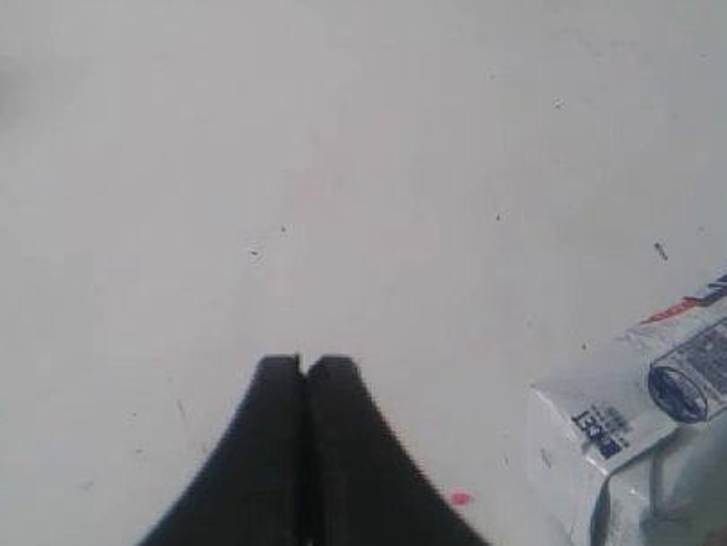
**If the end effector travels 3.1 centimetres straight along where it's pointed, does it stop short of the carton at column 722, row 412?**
yep

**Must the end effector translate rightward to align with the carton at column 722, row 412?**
yep

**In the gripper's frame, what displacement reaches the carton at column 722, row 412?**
right: 9.1 centimetres, down: 4.1 centimetres, forward: 6.2 centimetres

